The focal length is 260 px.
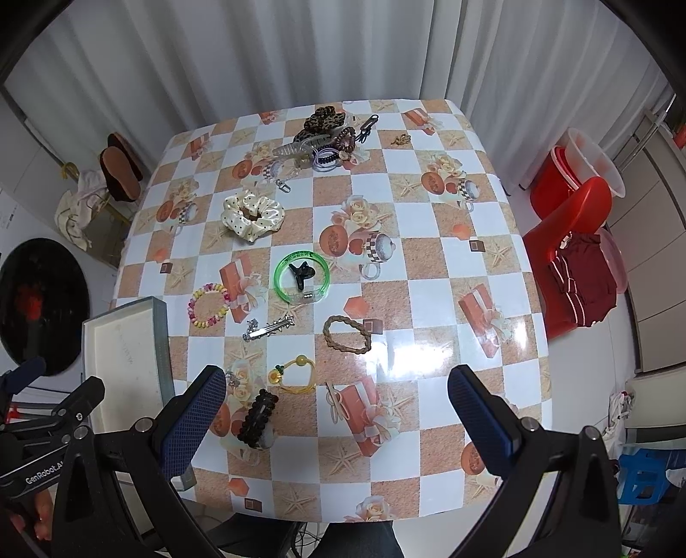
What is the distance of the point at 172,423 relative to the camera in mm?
68

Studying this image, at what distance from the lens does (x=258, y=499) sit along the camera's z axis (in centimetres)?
26.7

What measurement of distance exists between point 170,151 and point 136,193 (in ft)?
1.213

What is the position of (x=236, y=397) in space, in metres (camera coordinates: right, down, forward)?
(-0.135, 0.140, 0.318)

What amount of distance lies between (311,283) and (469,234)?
0.843 ft

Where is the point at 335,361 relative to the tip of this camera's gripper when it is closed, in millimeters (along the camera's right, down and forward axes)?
(-2, 50, 198)

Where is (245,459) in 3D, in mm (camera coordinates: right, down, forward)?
(-122, 225, 289)

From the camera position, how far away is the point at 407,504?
0.836ft

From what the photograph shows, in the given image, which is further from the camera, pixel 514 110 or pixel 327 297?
pixel 514 110

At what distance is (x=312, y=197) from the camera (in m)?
0.412

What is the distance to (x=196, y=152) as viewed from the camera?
48.4 cm

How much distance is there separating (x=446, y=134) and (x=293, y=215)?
0.368 meters

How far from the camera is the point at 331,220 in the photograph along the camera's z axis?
39.4 centimetres

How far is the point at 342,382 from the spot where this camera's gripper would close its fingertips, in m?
0.204

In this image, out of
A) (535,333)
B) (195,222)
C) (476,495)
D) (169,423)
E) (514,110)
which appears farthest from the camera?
(514,110)

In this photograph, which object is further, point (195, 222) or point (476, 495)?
point (195, 222)

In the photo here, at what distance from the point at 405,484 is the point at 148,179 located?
1.259m

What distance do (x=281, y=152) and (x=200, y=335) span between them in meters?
0.361

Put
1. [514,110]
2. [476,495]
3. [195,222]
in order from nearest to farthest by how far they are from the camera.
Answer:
[476,495]
[195,222]
[514,110]

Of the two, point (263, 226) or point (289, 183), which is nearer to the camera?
point (263, 226)

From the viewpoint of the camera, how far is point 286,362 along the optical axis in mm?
331

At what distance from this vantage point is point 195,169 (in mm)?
463

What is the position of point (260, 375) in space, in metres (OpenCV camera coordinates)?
(-0.101, 0.109, 0.327)

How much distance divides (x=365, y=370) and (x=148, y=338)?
341 mm

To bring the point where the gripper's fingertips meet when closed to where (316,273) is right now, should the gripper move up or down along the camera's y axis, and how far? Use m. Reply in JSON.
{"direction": "up", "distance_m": 0.063}

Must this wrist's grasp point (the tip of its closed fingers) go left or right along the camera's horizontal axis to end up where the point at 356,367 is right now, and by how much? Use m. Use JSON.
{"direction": "right", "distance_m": 0.024}

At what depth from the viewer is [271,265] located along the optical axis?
377 mm
